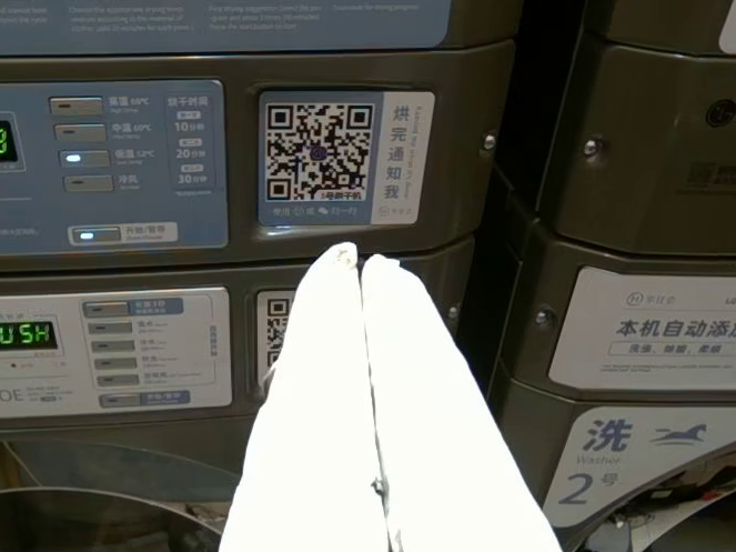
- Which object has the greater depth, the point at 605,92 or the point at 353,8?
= point at 605,92
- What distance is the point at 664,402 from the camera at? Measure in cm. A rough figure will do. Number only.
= 58
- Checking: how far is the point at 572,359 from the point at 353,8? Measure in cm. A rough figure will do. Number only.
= 30
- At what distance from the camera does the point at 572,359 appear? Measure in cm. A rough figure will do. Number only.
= 55
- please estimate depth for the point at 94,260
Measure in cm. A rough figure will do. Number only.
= 42
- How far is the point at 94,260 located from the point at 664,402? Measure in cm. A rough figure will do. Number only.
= 43
